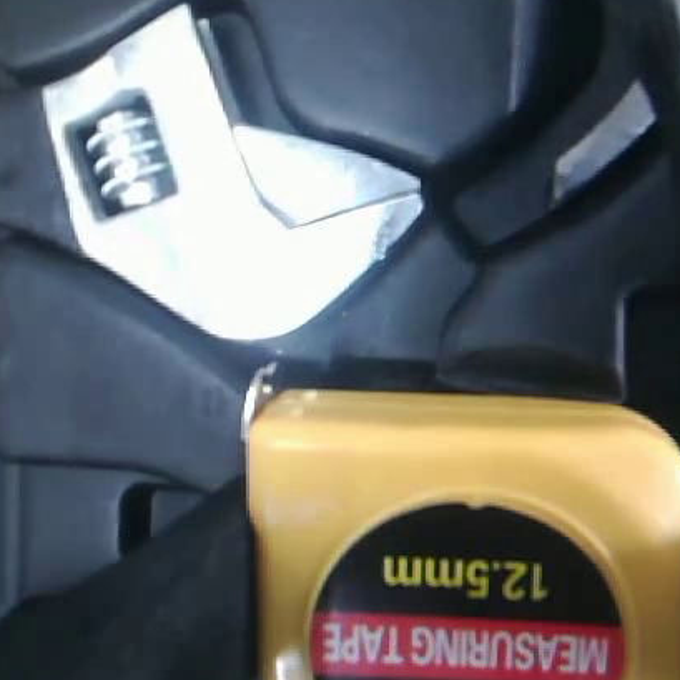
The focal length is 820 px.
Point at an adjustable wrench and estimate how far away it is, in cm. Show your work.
Location: (182, 197)
Edges: (67, 76), (346, 288)
Size in pixels = √((346 - 67)² + (288 - 76)²) = 350 px
Actual size ≈ 4.9 cm
Distance from the camera = focal length · actual size / size in pixels = 820 · 4.9 / 350 = 11.5 cm
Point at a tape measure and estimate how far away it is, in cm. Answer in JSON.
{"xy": [471, 596], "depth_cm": 9.6}
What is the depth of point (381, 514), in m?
0.097
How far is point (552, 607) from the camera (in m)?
0.086
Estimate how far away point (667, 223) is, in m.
0.110
